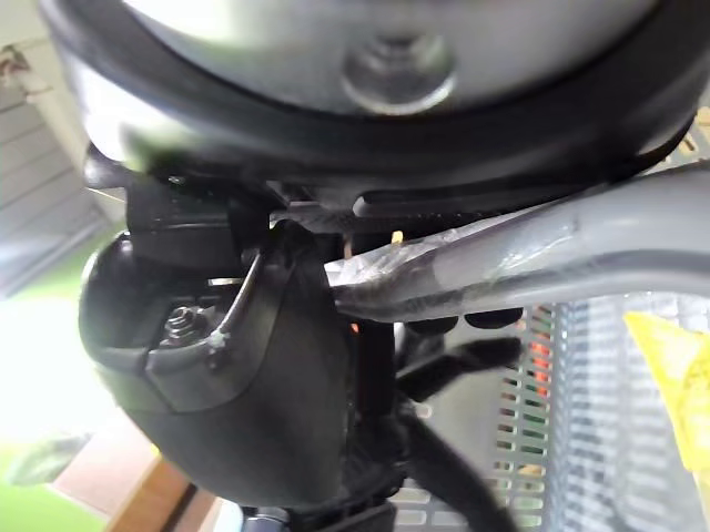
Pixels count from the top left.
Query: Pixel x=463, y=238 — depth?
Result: 6.9 centimeters
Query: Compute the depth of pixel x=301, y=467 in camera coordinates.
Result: 7.2 centimeters
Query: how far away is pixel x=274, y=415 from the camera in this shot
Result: 6.1 centimeters
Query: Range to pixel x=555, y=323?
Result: 30.3 centimeters
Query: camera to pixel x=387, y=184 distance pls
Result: 5.7 centimeters
